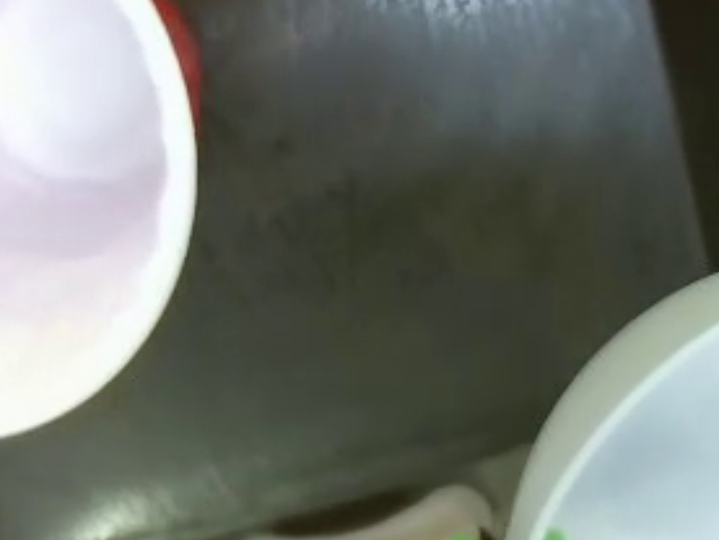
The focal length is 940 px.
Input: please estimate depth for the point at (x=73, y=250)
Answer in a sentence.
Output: In camera coordinates, the point at (x=73, y=250) has a depth of 0.223 m.
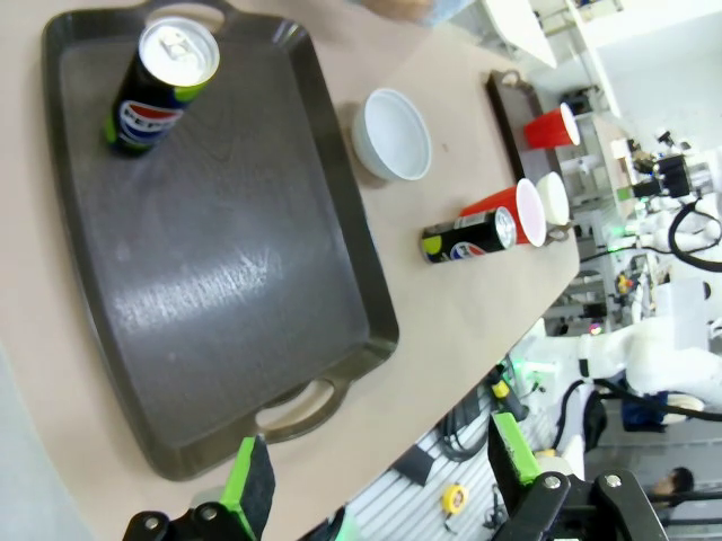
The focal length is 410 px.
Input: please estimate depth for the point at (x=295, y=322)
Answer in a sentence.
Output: In camera coordinates, the point at (x=295, y=322) has a depth of 0.374 m.
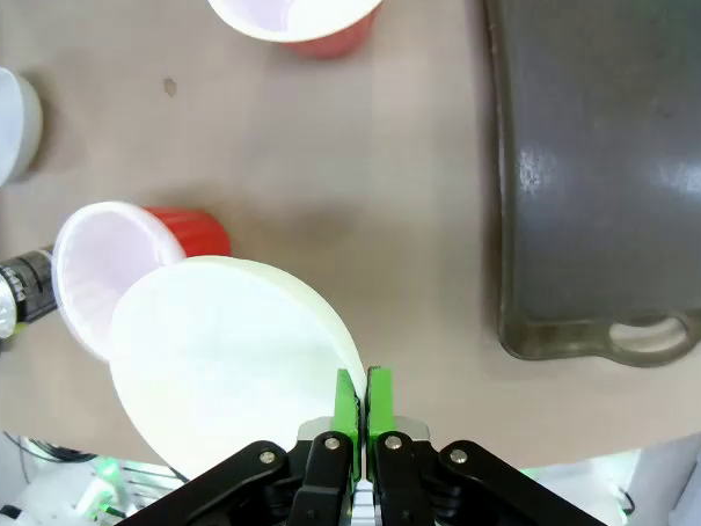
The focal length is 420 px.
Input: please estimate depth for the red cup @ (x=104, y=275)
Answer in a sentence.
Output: In camera coordinates, the red cup @ (x=104, y=275) has a depth of 0.211 m.
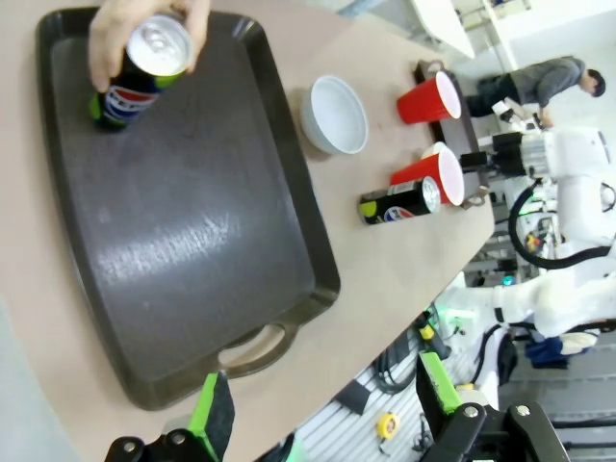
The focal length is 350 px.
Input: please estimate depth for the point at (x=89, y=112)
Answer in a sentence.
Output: In camera coordinates, the point at (x=89, y=112) has a depth of 0.263 m.
